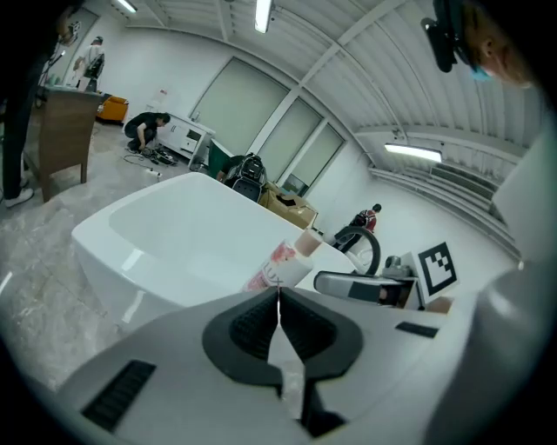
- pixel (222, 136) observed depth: 255 centimetres
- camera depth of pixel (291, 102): 243 centimetres
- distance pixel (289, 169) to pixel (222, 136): 178 centimetres
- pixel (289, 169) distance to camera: 314 centimetres
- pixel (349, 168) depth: 337 centimetres
